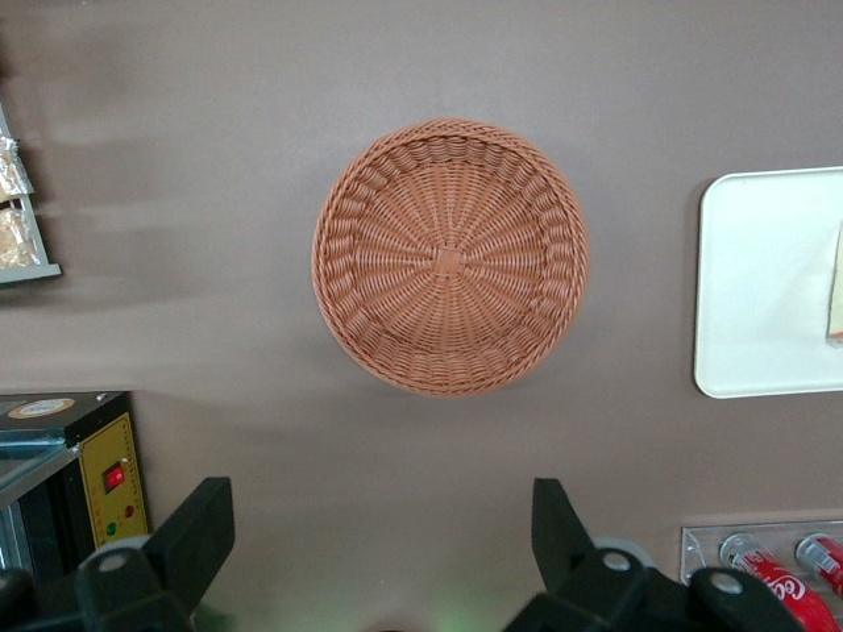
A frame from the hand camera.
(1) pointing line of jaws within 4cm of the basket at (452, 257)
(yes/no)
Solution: No.
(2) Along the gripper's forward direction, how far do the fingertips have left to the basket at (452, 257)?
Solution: The approach depth from the fingertips to the basket at (452, 257) is about 438mm.
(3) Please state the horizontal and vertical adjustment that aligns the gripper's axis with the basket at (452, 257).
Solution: To center the basket at (452, 257) on the tool axis, the gripper moves 46mm to the right and 56mm up.
